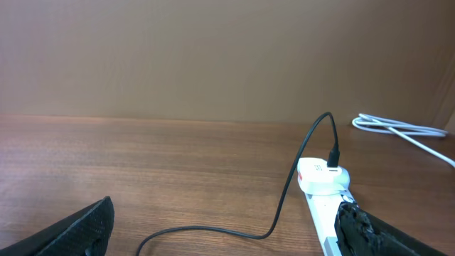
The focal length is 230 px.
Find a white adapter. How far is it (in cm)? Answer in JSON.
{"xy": [323, 180], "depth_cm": 33.0}
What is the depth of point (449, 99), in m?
0.591
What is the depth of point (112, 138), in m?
0.547
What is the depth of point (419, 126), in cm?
62.6
